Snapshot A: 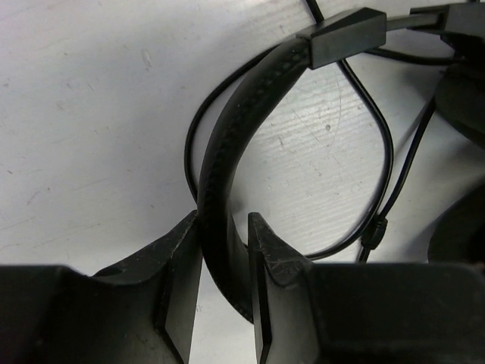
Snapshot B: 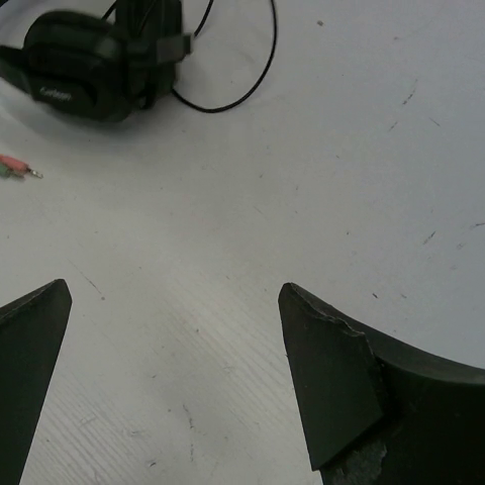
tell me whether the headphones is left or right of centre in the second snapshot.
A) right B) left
B)
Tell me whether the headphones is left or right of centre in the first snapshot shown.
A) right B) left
A)
